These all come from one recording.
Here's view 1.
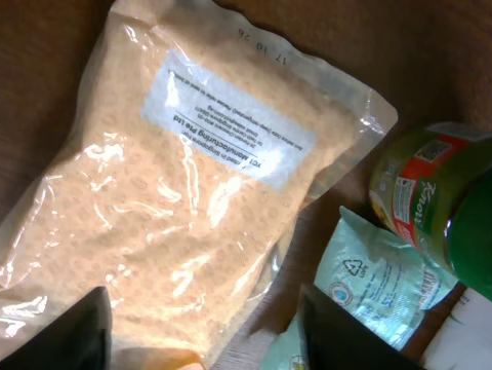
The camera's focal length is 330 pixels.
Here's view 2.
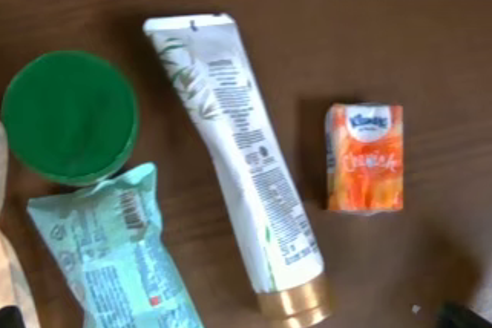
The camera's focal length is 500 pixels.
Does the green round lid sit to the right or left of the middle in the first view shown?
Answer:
right
